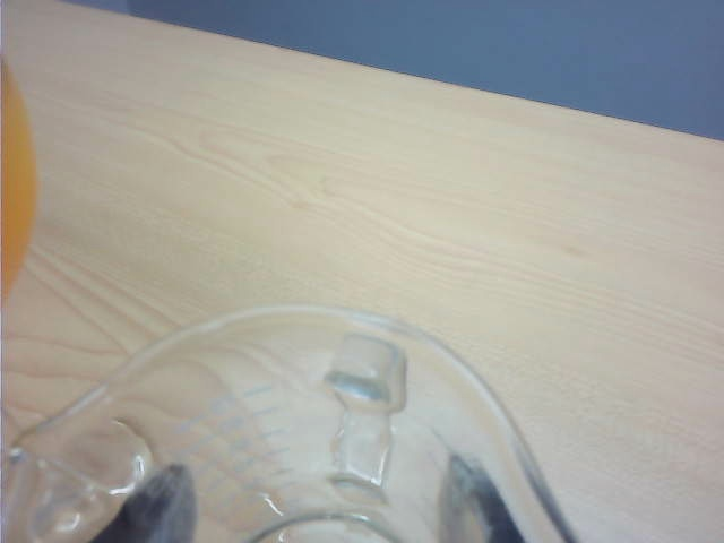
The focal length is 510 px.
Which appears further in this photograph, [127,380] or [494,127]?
[494,127]

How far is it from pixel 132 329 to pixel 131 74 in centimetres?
34.4

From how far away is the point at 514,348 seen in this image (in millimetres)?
240

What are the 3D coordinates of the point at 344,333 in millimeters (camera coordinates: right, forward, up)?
(-12, 246, -30)

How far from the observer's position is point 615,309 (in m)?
0.26

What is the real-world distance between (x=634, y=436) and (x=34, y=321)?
27.6cm

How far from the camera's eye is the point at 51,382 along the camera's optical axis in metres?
0.23

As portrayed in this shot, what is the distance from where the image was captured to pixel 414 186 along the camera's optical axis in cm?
34.7

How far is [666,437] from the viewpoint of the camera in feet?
0.67

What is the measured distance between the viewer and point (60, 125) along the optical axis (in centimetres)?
41.4

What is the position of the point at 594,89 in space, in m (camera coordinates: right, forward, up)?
(0.188, 0.431, 0.150)

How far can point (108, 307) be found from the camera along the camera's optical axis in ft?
0.85

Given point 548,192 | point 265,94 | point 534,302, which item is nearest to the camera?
point 534,302

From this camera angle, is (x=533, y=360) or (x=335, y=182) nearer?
(x=533, y=360)

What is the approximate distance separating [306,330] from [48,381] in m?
0.11

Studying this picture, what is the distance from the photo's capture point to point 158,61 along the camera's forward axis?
51.9 cm

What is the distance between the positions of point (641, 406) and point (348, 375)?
12.4 centimetres

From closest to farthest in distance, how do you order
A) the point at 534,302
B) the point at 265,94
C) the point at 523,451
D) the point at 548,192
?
the point at 523,451, the point at 534,302, the point at 548,192, the point at 265,94

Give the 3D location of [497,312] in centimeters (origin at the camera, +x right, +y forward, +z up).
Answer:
(6.4, 25.7, -2.2)

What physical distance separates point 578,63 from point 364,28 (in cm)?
20.4

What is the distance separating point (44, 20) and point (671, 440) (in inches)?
29.69

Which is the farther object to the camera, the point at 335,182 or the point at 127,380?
the point at 335,182

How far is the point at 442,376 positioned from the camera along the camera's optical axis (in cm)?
22.8
